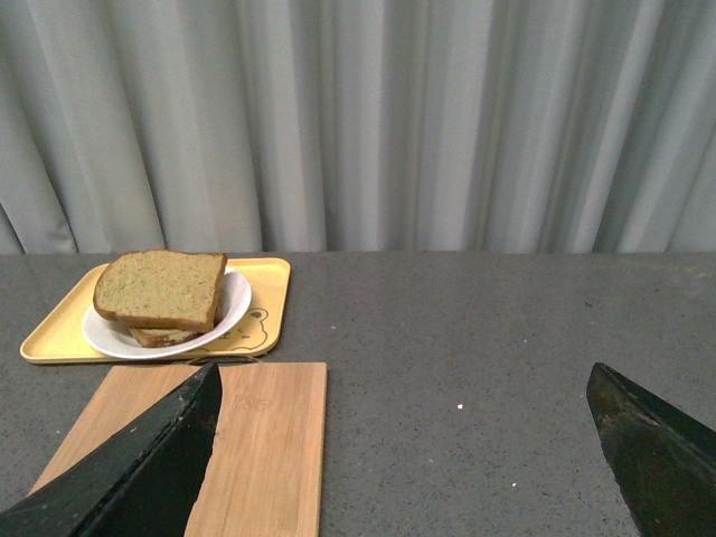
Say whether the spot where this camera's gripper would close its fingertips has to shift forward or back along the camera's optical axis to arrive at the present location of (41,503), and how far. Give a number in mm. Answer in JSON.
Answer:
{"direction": "back", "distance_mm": 39}

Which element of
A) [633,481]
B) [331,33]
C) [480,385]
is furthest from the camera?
[331,33]

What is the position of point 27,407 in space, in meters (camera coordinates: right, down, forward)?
(-0.346, 0.140, 0.460)

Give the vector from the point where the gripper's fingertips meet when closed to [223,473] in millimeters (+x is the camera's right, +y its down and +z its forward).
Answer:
(-122, 146, 273)

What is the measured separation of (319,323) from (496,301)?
0.823 feet

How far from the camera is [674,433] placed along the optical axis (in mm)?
75

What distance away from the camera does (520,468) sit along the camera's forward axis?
39.8cm

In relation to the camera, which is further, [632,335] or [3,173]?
[3,173]

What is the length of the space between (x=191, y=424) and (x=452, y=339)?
0.498 metres

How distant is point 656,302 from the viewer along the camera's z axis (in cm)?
62.5

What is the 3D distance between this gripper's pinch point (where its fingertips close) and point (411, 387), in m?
0.399

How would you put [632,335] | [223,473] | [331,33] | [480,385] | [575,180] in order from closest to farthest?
[223,473]
[480,385]
[632,335]
[331,33]
[575,180]

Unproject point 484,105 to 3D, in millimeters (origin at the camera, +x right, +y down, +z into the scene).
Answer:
(187, -249, 657)

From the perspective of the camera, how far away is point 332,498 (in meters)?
0.375

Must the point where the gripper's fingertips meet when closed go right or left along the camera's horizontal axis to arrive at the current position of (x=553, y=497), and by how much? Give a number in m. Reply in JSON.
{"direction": "right", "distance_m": 0.157}

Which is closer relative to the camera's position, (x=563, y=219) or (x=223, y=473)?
(x=223, y=473)

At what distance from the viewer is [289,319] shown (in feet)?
1.960

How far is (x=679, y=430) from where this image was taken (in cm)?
7.5

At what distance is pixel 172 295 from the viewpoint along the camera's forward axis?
0.516 meters

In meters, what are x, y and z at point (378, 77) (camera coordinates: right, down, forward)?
(0.029, -0.279, 0.631)

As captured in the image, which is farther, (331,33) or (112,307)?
(331,33)

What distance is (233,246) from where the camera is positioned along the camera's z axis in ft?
2.457

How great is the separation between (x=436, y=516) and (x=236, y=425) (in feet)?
0.647

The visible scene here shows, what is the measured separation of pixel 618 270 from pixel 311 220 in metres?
0.496

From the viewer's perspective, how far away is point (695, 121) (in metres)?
0.642

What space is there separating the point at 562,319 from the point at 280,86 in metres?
0.502

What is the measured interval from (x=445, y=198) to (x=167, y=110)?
442 millimetres
